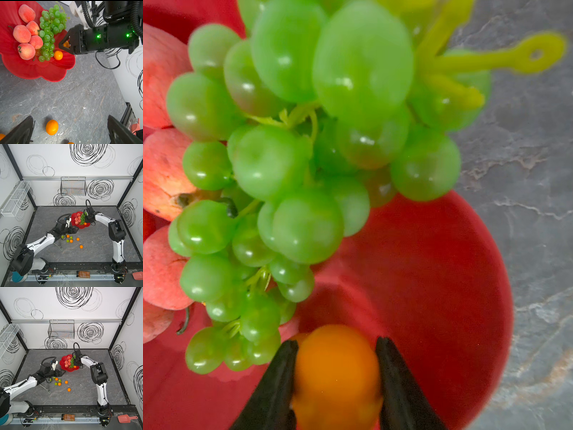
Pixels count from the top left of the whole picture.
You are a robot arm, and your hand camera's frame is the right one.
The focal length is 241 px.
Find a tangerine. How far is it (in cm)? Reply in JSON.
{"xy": [336, 375], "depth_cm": 7.4}
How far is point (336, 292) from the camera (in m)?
0.133
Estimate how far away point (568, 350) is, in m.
0.119
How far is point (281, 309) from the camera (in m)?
0.120
